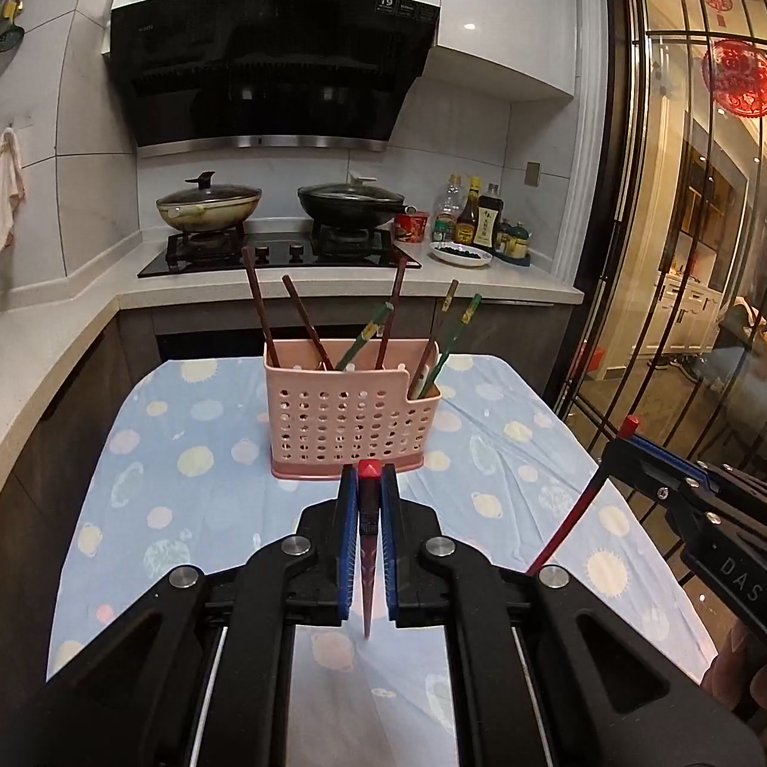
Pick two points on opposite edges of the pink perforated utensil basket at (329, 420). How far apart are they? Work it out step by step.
Actual size ≈ 17.7 cm
Edge pixels: (269, 409), (436, 408)
Apparent size = √((436 − 269)² + (409 − 408)²) = 167 px
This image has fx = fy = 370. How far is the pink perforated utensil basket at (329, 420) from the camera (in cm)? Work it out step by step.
Depth = focal length × actual size / apparent size = 370 × 17.7 / 167 = 39.2 cm
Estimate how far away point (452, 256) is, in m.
0.999
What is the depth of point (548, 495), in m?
0.410
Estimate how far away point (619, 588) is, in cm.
28.7
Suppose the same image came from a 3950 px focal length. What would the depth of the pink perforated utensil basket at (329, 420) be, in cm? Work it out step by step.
Depth = focal length × actual size / apparent size = 3950 × 17.7 / 167 = 418.7 cm
